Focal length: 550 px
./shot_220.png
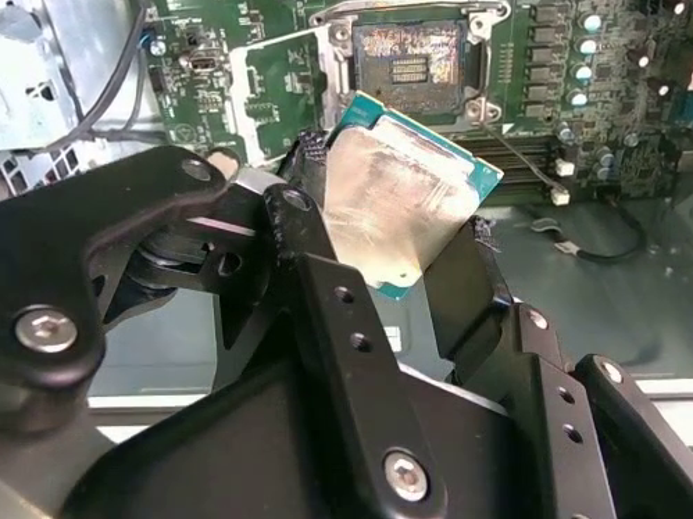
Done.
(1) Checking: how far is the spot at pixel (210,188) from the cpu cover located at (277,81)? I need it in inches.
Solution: 8.6 in
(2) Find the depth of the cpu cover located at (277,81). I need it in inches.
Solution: 11.8 in
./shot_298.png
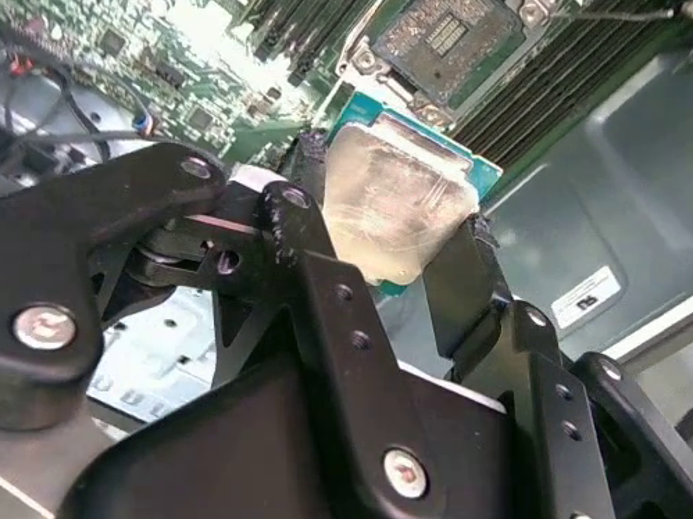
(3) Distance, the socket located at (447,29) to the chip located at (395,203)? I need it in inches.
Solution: 6.5 in
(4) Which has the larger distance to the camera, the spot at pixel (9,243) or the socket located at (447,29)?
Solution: The socket located at (447,29)
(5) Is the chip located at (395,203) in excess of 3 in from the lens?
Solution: Yes
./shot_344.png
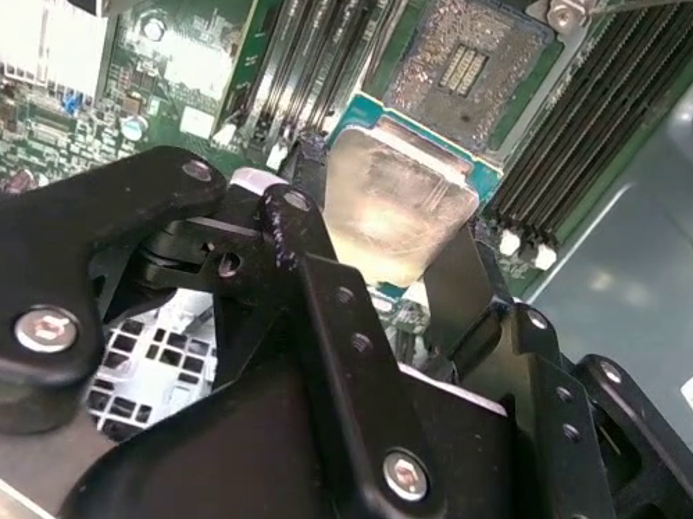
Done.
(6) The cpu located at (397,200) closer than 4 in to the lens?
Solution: No
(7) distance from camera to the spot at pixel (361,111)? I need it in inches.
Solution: 5.3 in
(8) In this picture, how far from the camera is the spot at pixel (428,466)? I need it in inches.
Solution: 2.6 in
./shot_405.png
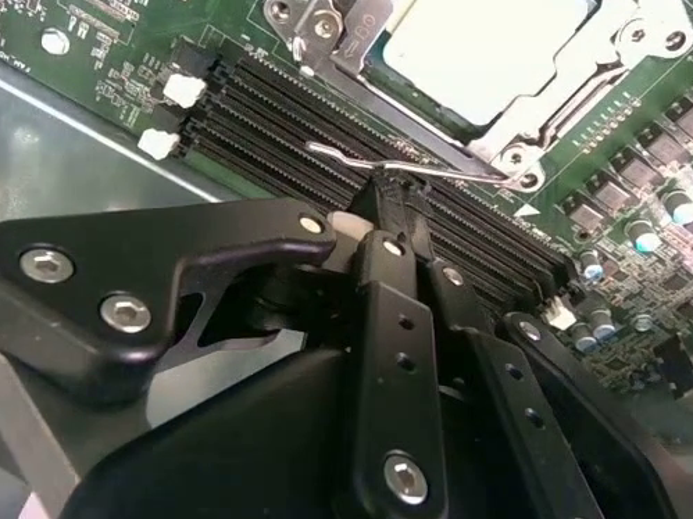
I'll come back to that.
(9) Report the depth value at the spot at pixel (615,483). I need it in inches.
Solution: 3.7 in
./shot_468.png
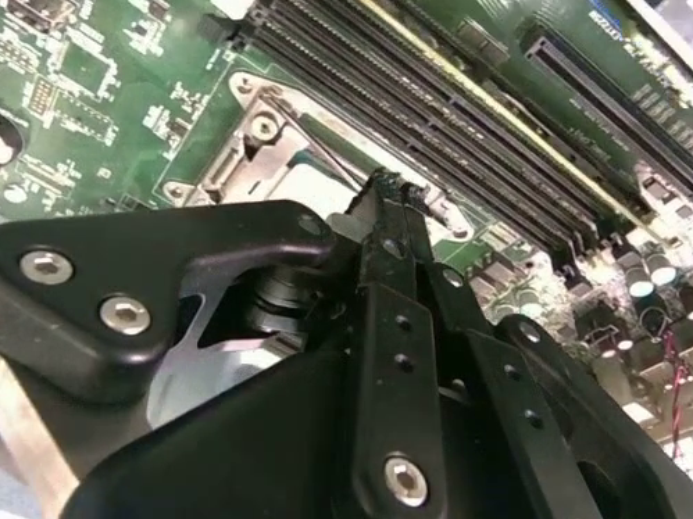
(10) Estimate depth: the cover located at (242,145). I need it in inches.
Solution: 7.3 in
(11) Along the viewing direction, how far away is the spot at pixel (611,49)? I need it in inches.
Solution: 6.1 in
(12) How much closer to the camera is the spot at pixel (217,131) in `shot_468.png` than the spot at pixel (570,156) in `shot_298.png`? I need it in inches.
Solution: 4.2 in
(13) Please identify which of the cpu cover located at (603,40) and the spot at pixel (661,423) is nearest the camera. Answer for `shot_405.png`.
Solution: The cpu cover located at (603,40)
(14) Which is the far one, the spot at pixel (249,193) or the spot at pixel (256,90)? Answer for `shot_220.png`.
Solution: The spot at pixel (256,90)
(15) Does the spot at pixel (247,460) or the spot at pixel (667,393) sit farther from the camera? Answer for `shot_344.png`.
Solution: The spot at pixel (667,393)
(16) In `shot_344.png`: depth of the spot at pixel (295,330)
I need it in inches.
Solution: 3.3 in
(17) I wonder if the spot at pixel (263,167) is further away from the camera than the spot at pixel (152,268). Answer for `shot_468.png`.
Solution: Yes
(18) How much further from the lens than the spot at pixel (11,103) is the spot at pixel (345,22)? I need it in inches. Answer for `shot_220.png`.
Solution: 1.9 in
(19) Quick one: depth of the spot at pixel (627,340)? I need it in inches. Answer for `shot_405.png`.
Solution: 8.8 in
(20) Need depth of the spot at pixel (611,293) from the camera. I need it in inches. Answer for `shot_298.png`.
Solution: 8.9 in
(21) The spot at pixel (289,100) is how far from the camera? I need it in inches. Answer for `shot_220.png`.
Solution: 12.1 in
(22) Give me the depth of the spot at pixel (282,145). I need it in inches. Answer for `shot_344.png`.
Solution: 9.2 in
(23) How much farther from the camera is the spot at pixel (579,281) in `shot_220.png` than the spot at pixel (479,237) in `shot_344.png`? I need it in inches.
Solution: 5.8 in
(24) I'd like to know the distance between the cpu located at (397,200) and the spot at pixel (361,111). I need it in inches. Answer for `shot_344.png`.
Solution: 1.0 in
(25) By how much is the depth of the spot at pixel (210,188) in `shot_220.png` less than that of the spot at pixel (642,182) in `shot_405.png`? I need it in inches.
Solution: 2.7 in
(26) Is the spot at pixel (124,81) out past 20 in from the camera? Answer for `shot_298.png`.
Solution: No
